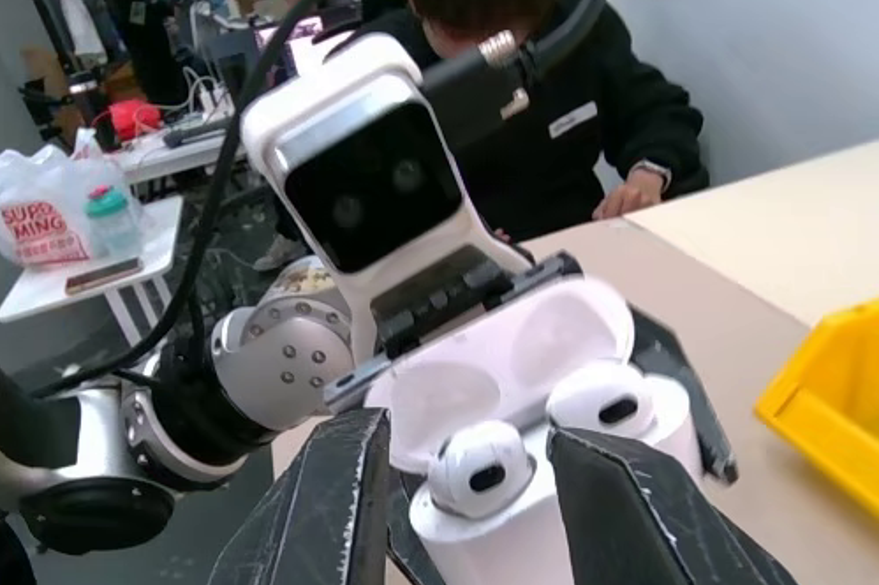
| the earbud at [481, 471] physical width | 1.9cm. |
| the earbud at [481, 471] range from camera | 12.1cm. |
